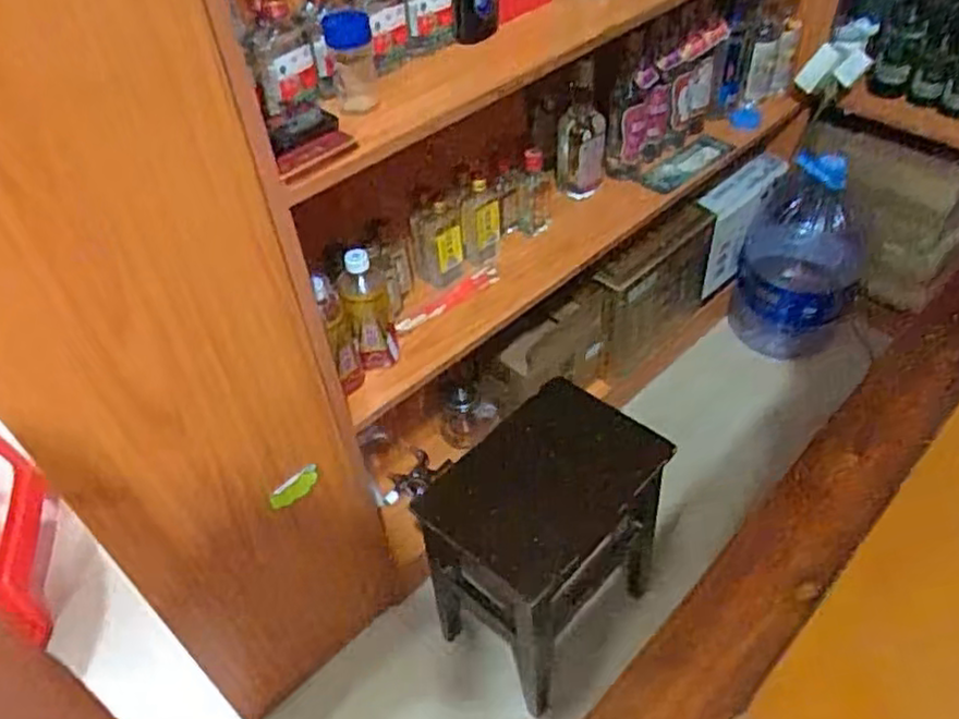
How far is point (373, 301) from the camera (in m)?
1.010
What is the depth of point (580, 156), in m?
1.298
